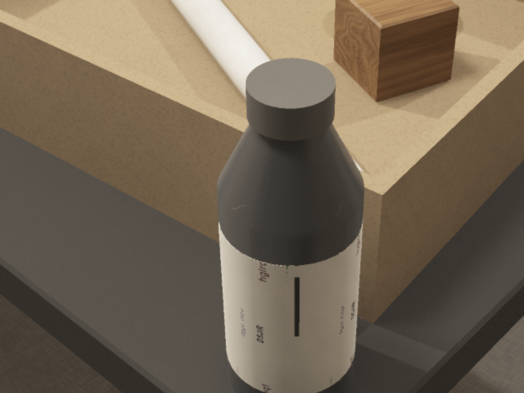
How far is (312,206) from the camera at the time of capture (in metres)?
0.341

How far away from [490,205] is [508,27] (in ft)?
0.561

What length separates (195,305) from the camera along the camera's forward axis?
0.457 meters

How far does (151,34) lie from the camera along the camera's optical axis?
632 millimetres

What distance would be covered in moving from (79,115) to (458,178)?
0.191 meters

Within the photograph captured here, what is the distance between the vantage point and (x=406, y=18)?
544mm

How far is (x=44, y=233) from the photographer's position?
0.497m

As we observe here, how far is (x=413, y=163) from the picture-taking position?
41.3 centimetres

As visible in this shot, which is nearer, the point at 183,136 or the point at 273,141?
the point at 273,141

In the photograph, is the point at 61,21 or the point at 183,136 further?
the point at 61,21

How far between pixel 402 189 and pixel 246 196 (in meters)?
0.093

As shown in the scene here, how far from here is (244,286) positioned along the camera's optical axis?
0.367m

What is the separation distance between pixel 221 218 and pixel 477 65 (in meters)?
0.291

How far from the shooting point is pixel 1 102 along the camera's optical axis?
1.805ft

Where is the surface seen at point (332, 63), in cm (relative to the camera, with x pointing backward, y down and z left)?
(-60.3, -8.0, -4.2)

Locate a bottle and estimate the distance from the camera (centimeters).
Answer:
(291,237), 34.3 centimeters

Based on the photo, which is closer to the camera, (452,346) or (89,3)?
(452,346)

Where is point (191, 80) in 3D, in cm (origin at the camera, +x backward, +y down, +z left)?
(-59.2, -6.8, 4.1)
